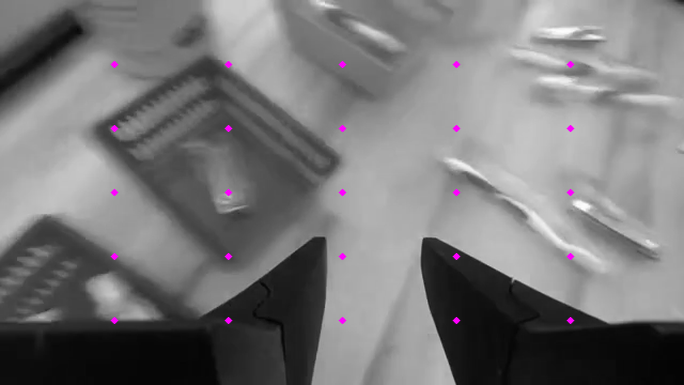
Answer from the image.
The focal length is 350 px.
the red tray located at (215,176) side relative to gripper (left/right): left
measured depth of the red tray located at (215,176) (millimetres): 284
